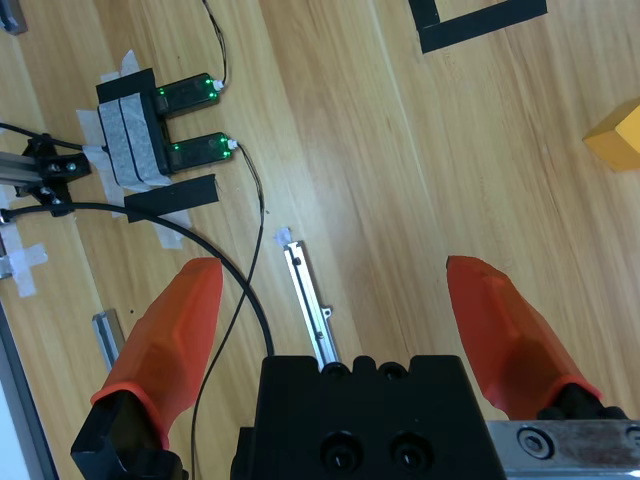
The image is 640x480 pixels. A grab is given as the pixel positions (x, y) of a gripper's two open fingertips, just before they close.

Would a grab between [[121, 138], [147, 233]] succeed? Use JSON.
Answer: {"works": false, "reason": "finger_hits_object"}

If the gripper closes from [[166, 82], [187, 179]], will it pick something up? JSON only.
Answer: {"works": true}

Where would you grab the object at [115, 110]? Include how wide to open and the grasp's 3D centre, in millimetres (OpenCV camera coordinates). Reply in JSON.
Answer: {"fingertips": [[158, 82], [186, 181]], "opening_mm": 90, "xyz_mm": [-130, -103, 344]}

